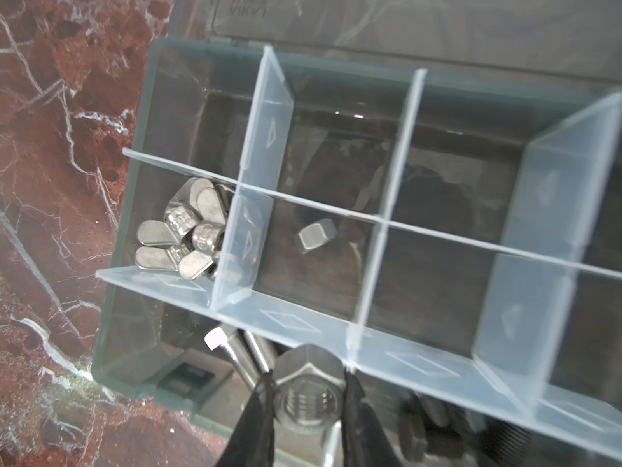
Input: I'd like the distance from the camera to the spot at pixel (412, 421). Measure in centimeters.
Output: 15.6 centimeters
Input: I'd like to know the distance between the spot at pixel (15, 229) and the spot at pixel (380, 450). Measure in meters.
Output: 0.334 meters
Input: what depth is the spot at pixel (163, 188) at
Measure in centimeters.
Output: 17.5 centimeters
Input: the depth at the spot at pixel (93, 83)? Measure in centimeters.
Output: 21.5 centimeters
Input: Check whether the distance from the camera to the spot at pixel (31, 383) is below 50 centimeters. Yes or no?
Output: yes
